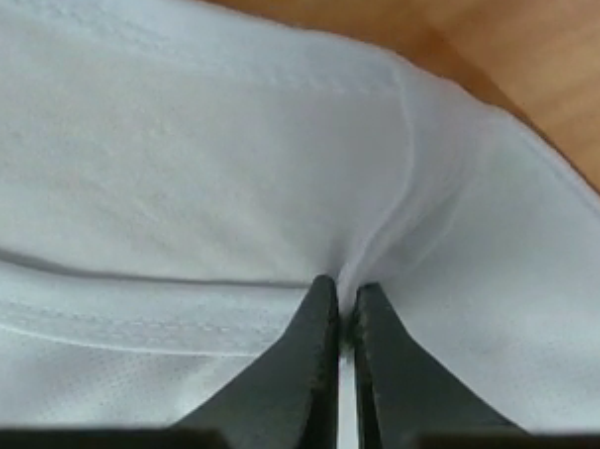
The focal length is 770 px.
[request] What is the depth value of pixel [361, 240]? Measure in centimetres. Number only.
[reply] 14
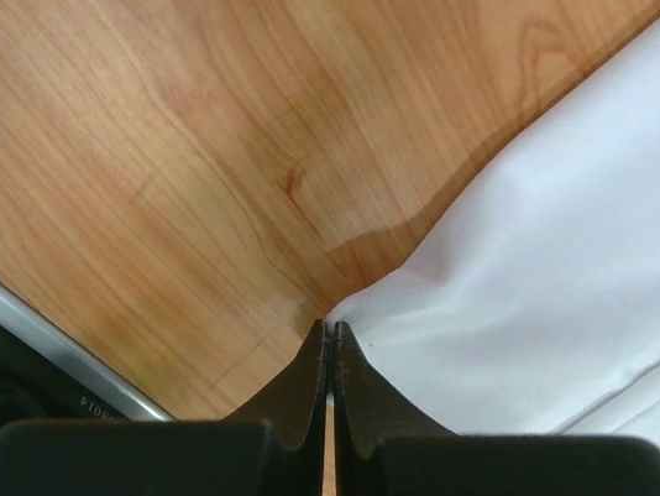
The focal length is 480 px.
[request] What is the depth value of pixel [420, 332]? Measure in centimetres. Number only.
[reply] 17
